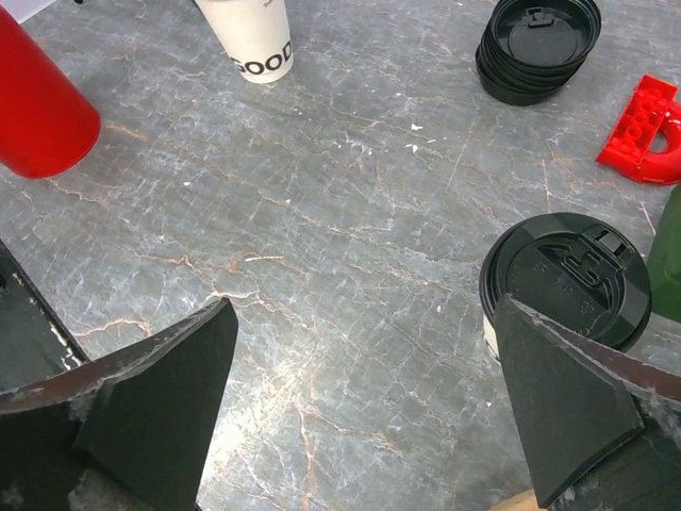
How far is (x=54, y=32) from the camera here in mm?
588

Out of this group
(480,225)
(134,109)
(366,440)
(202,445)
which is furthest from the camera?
(134,109)

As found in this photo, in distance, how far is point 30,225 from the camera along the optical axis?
0.46 meters

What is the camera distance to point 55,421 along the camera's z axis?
0.07 meters

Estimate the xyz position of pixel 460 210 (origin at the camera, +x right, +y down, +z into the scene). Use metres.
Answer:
(0.105, -0.039, 0.396)

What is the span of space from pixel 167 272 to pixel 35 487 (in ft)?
1.21

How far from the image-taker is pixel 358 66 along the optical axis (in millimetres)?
486

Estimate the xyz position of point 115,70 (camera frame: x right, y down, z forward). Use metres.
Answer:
(-0.257, -0.211, 0.541)

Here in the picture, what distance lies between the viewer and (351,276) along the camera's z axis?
0.39 metres

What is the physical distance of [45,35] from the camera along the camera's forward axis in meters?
0.59

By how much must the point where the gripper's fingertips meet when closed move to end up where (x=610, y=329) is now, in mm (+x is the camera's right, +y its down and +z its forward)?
(129, 20, 75)

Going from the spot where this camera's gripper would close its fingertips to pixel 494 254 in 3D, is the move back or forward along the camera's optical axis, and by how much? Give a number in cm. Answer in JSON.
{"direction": "forward", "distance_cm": 10.7}

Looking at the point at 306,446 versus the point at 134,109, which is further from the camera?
the point at 134,109

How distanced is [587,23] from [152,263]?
17.22 inches

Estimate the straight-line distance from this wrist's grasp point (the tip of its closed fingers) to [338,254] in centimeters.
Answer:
24.8

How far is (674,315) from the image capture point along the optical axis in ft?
1.06

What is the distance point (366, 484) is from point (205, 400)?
0.771ft

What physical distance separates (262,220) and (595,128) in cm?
31.8

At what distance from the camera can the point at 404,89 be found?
0.46m

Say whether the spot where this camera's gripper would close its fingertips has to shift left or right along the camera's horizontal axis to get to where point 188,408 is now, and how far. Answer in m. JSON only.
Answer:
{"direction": "left", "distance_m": 0.044}

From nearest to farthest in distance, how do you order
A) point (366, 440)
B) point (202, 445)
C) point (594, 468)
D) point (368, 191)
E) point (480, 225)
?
point (594, 468) → point (202, 445) → point (366, 440) → point (480, 225) → point (368, 191)

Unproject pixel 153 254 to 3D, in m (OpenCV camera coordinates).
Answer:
(-0.168, 0.000, 0.426)

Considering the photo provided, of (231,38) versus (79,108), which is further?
(79,108)

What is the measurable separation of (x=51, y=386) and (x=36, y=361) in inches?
14.96

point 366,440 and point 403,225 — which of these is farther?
point 403,225

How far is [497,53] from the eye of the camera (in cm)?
39.3

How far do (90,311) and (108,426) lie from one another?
0.38 metres
